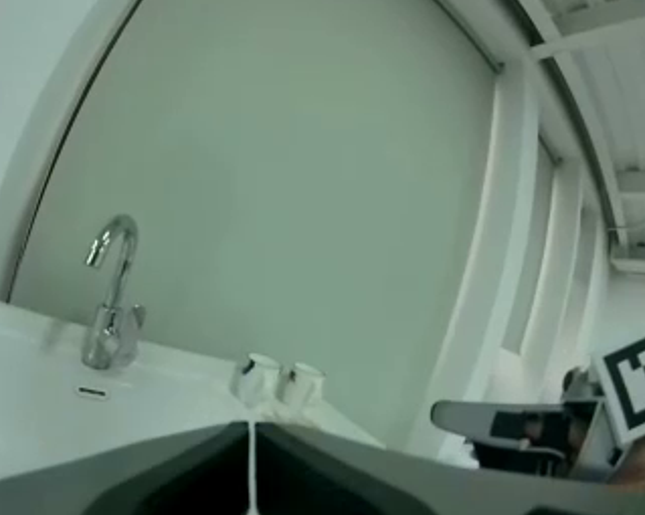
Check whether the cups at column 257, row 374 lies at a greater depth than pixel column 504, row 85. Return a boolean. False
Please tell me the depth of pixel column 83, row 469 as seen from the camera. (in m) 0.051 m.
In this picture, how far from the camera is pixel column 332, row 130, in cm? 91.5 cm.
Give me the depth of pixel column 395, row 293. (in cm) 111.7 cm.
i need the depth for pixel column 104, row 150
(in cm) 55.1 cm.
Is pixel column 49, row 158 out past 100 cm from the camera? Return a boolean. False
